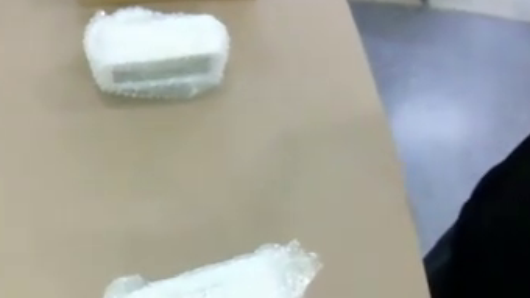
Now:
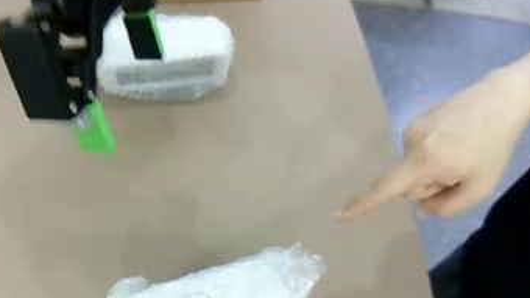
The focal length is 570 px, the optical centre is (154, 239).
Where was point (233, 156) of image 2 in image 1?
[229, 154]
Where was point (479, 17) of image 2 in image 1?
[475, 15]
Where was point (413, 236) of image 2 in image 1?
[410, 233]
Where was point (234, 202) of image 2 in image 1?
[230, 199]
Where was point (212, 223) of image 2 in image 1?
[209, 221]
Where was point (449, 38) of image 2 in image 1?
[445, 36]
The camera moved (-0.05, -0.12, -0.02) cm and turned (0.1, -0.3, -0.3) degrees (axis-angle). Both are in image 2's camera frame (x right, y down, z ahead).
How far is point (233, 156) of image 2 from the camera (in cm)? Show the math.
In image 1: (229, 154)
Lens distortion: small
Without the rotation = (229, 154) rotated by (-0.1, 0.3, 0.3) degrees = (232, 155)
Shift in x = 232 - 233 = -1 px, too small to triangulate
Depth by eye ≈ 60.9 cm
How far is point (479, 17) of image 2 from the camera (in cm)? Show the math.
In image 1: (475, 15)
Lens distortion: too large to triangulate
Depth by eye ≈ 203.8 cm
